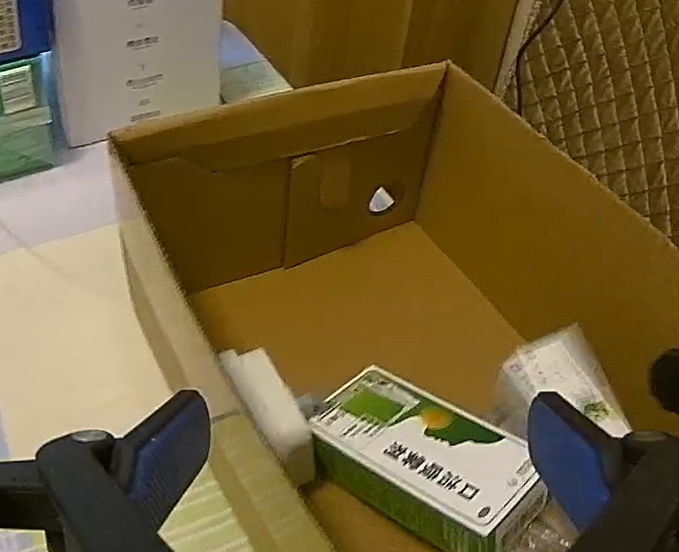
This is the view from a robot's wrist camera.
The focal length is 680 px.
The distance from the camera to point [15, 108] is 43.8 cm.
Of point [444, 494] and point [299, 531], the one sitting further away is point [444, 494].
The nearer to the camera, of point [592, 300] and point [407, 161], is point [592, 300].
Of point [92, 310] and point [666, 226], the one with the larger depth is point [666, 226].
